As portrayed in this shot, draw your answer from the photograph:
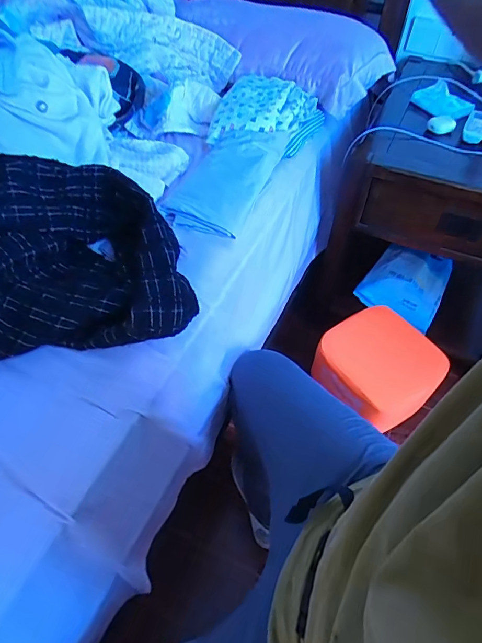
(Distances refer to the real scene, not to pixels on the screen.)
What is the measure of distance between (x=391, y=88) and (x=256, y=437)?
97.6 cm

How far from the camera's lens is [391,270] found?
3.998ft

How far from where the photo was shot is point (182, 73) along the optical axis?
3.539ft

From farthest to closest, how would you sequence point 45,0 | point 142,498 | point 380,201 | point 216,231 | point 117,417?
1. point 45,0
2. point 380,201
3. point 216,231
4. point 142,498
5. point 117,417

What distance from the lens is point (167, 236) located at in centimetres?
60.8

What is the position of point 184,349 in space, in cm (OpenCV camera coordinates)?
(-8.9, 4.4, 63.1)

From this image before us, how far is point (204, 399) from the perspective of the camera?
2.319 feet

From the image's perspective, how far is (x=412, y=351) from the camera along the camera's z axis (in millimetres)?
1042

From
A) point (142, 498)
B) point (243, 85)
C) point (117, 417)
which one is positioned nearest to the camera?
point (117, 417)

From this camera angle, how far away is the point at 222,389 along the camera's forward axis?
29.75 inches

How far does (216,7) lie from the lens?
3.719 ft

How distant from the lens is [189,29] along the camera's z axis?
1083mm

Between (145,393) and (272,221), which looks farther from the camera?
(272,221)

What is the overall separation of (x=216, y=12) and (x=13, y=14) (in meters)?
0.567

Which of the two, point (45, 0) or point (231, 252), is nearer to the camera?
point (231, 252)

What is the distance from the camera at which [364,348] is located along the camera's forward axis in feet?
3.482

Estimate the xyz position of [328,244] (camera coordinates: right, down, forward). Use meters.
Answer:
(0.247, -0.217, 1.136)

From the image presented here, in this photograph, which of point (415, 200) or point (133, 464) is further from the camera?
point (415, 200)

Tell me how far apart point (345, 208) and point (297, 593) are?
0.917 meters

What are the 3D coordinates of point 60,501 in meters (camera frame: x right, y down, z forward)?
(-0.216, 0.216, 0.480)

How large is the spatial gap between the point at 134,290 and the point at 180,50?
0.866 meters

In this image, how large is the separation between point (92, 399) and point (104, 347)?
0.243 feet

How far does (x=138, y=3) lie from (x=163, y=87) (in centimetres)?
27.9
